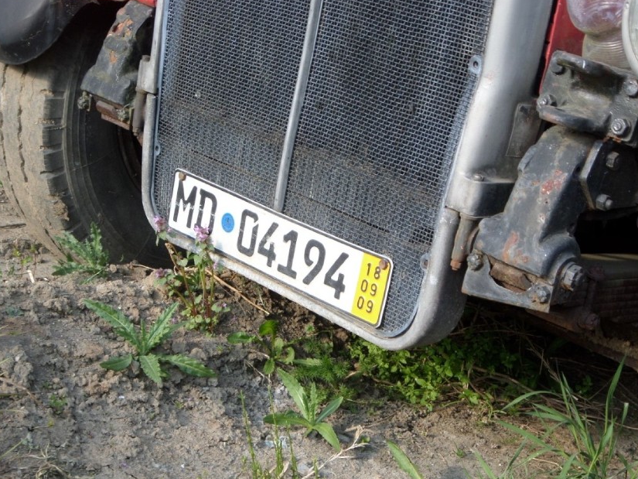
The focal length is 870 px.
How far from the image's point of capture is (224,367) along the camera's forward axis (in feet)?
9.04

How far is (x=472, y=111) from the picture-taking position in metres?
2.06

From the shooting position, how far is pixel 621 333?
2.52m

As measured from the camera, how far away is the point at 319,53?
91.8 inches

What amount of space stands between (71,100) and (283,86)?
1.13m

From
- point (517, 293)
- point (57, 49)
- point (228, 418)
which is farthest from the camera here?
point (57, 49)

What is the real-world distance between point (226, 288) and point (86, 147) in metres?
0.79

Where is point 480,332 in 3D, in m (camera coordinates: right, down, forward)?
(0.57, 0.32, 3.04)

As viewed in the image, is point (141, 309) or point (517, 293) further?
point (141, 309)

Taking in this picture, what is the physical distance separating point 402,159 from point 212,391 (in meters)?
0.95

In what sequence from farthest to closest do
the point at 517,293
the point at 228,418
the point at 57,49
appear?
1. the point at 57,49
2. the point at 228,418
3. the point at 517,293

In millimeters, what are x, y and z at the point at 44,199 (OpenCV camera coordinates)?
(-1040, -152, 3303)

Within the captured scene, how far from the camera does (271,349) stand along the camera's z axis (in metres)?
2.84

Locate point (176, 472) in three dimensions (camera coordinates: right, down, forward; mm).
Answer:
(-375, 614, 2300)

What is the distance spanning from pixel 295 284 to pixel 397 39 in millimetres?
774

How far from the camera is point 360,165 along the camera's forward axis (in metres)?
2.33

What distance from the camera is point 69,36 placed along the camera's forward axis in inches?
125

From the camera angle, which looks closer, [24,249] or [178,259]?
[178,259]

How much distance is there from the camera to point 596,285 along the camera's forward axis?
2039 millimetres

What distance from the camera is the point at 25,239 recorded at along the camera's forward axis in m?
3.73

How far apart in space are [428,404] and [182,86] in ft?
4.23

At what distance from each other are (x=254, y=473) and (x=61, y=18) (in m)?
1.72

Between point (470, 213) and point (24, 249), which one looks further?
point (24, 249)
